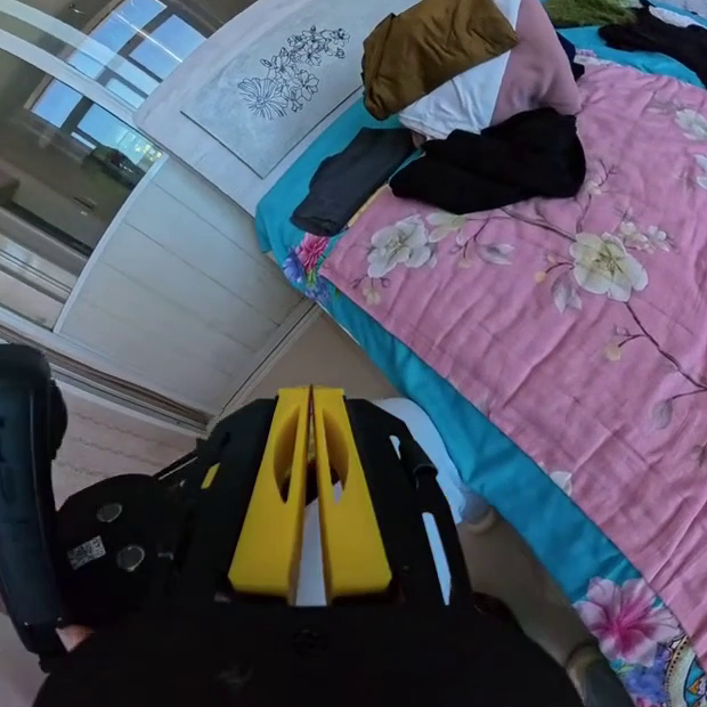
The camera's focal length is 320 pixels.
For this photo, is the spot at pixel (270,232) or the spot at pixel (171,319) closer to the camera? The closer one is the spot at pixel (270,232).
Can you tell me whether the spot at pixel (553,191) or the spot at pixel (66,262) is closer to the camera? The spot at pixel (553,191) is closer.
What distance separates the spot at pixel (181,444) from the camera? I'd say 1387 millimeters.
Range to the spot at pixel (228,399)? Depth: 1588 millimeters.
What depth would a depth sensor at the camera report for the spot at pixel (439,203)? 472 millimeters.
